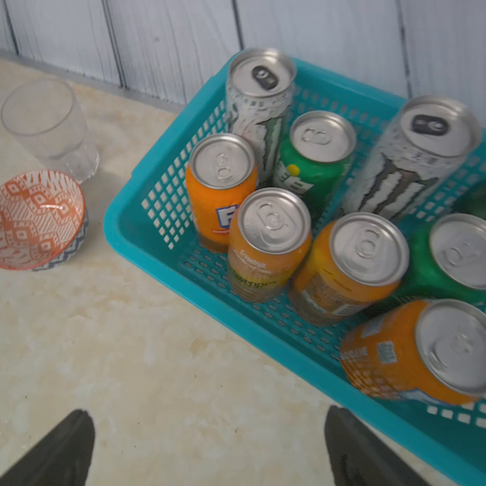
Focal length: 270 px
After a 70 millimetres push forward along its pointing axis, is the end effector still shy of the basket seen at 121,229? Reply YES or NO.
YES

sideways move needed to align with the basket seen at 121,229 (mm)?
Looks like 78 millimetres to the left.

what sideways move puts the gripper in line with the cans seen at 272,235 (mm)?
Just about 46 millimetres to the right.

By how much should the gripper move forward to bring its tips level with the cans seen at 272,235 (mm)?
Looks like 131 millimetres.

